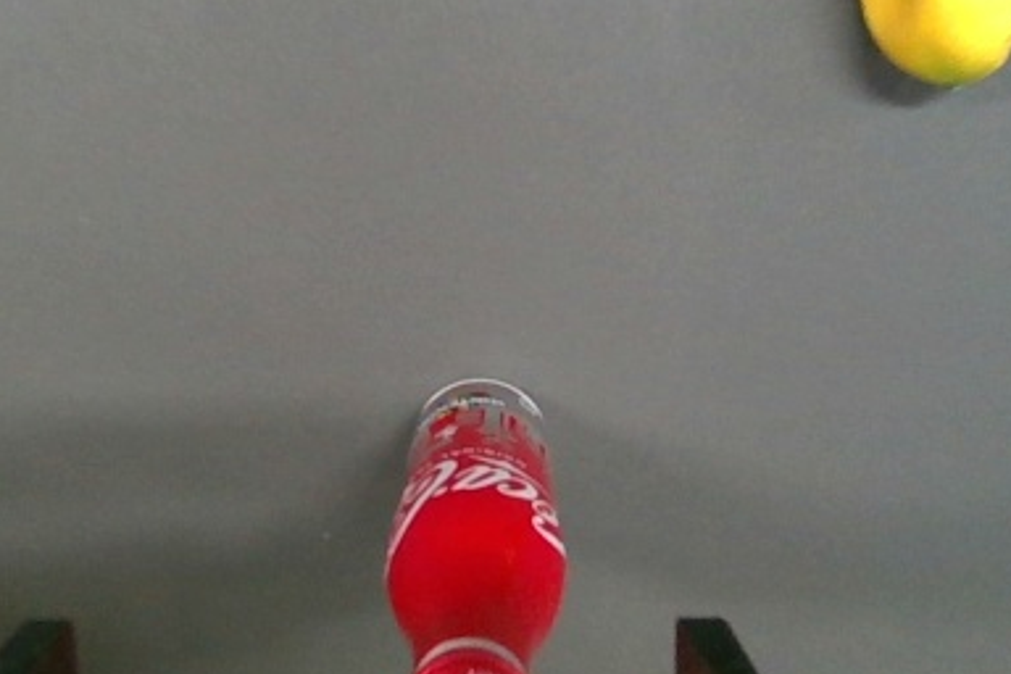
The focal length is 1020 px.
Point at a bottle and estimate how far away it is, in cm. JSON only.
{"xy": [477, 559], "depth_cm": 23.7}
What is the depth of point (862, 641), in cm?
39.9
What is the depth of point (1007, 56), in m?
0.33
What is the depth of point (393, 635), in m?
0.41
